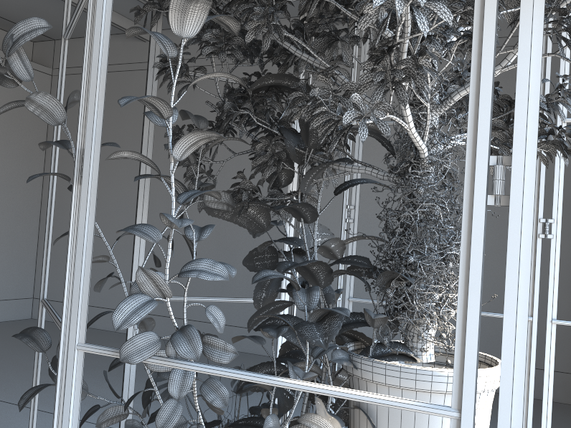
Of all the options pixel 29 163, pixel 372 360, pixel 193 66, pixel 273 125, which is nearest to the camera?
pixel 372 360

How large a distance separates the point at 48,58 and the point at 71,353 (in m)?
9.08

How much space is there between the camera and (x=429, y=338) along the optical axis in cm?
232

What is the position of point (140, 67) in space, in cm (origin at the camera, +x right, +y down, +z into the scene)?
(-208, -211, 911)

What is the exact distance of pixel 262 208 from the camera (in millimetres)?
2672

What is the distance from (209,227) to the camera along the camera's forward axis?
180 centimetres

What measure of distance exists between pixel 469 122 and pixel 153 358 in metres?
1.01

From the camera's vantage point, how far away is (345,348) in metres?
2.16

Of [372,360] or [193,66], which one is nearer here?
[372,360]

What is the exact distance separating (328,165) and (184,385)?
3.55ft

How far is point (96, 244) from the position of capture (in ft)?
30.3

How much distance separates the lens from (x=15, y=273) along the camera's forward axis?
9.35 metres

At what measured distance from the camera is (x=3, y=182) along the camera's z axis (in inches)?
357

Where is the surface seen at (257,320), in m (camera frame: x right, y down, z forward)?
(-0.11, 0.43, 2.58)

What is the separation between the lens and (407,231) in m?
2.34

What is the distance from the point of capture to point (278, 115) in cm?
286

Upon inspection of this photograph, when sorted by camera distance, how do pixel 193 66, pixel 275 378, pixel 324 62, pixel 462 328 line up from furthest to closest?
pixel 193 66, pixel 324 62, pixel 275 378, pixel 462 328

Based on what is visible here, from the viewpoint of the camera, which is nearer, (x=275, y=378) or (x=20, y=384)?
(x=275, y=378)

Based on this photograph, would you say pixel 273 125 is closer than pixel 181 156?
No

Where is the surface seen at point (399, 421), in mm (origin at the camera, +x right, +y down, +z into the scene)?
(380, 694, 2137)

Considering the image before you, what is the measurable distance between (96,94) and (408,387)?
135 cm

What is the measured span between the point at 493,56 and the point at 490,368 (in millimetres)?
1181

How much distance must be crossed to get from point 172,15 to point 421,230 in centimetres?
118
